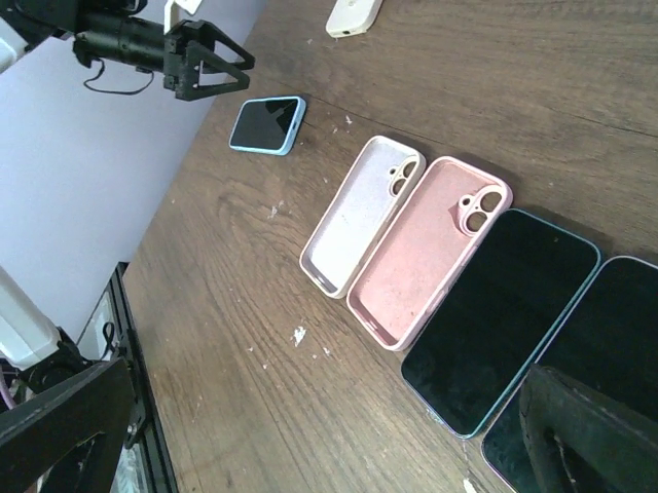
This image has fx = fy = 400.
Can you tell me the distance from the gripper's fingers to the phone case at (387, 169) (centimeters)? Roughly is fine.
Approx. 30 cm

